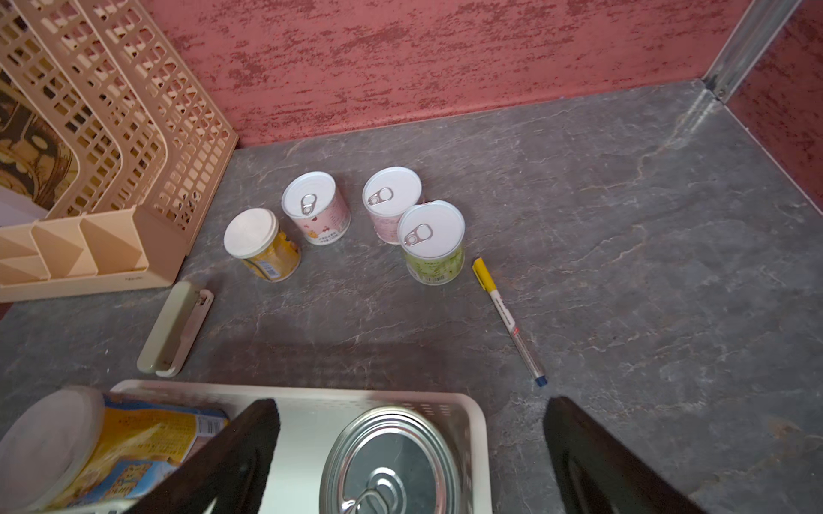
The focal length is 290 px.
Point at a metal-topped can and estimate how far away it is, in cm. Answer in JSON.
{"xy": [432, 225], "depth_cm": 32.6}
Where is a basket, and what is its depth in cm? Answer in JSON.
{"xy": [95, 67], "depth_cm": 41.9}
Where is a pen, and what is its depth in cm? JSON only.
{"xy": [478, 266], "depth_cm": 34.8}
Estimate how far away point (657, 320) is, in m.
0.294
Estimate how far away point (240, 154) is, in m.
0.566
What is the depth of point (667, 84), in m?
0.455
